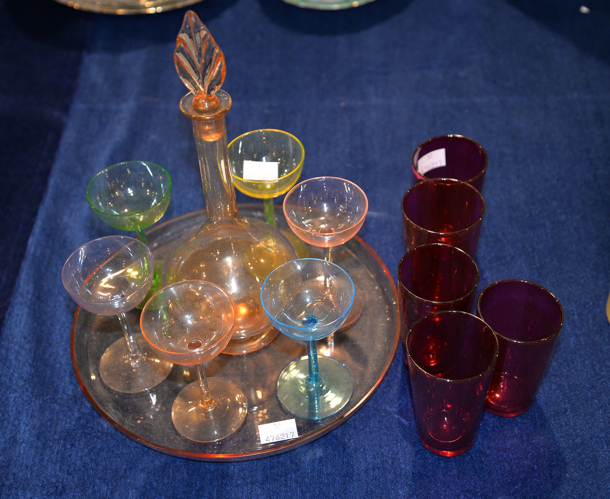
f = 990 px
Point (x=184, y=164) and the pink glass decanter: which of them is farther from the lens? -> Point (x=184, y=164).
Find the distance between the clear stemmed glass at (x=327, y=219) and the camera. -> Approx. 78.2 cm.
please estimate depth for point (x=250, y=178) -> Approx. 79.6 cm.
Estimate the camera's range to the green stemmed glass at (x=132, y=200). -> Approx. 80.1 cm.
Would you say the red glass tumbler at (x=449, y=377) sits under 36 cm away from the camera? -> No.
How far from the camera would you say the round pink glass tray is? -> Approx. 75.4 cm.
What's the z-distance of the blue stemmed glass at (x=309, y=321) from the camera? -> Approx. 69.9 cm.
